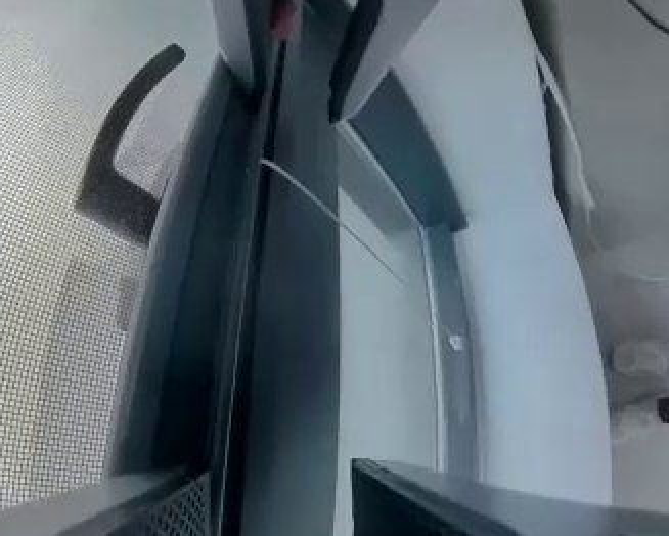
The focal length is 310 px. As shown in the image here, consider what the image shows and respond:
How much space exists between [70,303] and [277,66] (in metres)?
0.167

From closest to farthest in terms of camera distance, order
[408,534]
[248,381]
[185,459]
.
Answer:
[408,534], [185,459], [248,381]

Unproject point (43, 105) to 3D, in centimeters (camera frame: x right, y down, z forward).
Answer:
(-15.7, -10.2, 12.3)

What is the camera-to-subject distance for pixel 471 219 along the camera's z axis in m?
0.896

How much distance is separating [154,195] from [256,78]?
0.079 metres

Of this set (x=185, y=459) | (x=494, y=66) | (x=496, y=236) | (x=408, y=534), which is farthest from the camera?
(x=496, y=236)

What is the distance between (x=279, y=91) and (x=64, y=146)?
0.402ft

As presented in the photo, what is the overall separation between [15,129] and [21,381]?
0.432 feet

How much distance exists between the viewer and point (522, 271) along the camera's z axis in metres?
0.764

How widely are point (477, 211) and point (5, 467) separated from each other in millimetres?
991

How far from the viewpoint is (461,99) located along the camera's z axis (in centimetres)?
57.3

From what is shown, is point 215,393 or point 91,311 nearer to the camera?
point 215,393

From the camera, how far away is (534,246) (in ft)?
2.565

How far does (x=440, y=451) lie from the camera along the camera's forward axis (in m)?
0.594

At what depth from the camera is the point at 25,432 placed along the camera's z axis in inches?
3.11

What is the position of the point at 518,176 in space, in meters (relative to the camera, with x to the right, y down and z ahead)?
(0.459, -0.234, 0.741)

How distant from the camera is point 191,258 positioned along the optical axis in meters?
0.102

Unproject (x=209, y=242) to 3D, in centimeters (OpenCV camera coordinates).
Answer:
(-4.6, -1.0, 10.9)

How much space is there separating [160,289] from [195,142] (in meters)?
0.066

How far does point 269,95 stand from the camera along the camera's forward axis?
0.153 m

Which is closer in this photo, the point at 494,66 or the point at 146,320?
the point at 146,320

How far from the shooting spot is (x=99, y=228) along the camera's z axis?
0.433ft

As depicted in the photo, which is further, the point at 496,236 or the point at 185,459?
the point at 496,236
